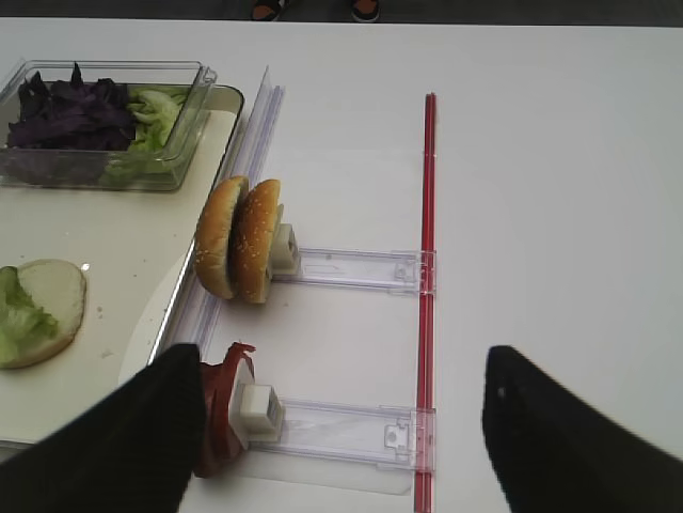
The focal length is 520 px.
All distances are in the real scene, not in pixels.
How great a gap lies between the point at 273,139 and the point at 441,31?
260 millimetres

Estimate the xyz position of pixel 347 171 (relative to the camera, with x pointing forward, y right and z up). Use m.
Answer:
(0.485, 0.003, 0.064)

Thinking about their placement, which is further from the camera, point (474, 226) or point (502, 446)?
point (474, 226)

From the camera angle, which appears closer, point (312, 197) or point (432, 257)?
point (432, 257)

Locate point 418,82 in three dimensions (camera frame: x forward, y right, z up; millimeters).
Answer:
(563, 80, 170)

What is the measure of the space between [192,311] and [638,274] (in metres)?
0.343

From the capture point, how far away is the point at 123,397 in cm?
9.2

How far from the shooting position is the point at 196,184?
0.482m

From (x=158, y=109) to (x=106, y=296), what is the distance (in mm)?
199

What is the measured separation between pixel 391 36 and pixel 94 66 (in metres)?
0.330

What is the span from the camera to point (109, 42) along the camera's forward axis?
63.8cm

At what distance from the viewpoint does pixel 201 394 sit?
11.7 centimetres

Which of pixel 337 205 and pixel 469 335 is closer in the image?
pixel 469 335

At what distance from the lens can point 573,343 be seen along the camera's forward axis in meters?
0.370

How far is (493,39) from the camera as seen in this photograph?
609 millimetres

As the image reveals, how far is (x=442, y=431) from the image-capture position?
337 mm

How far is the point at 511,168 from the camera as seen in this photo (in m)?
0.478
